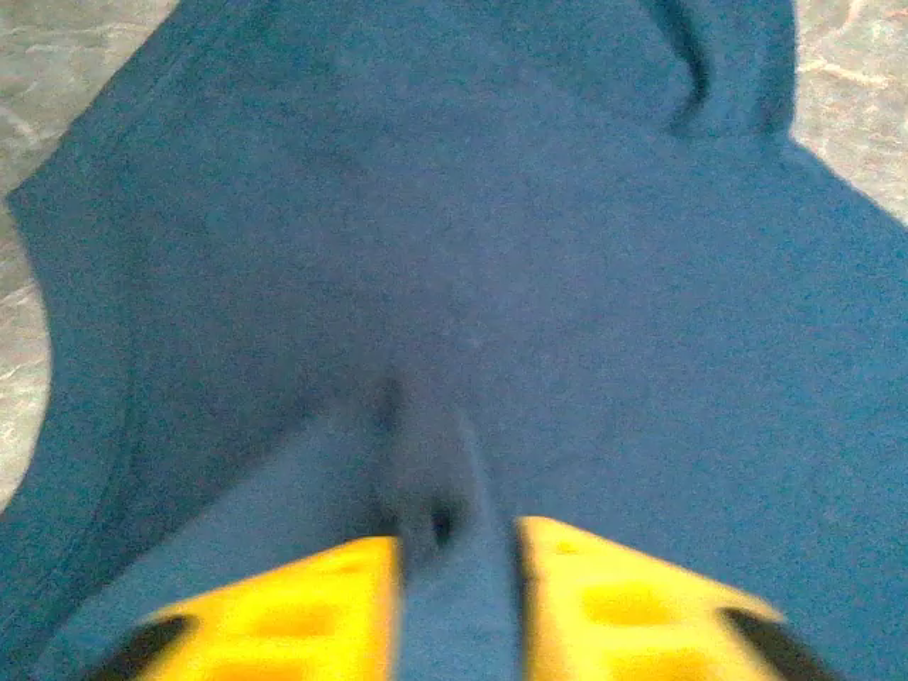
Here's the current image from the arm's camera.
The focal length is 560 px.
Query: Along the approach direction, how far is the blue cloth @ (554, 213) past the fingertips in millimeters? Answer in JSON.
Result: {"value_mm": 156}
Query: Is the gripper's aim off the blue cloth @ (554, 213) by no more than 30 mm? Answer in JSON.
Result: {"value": false}
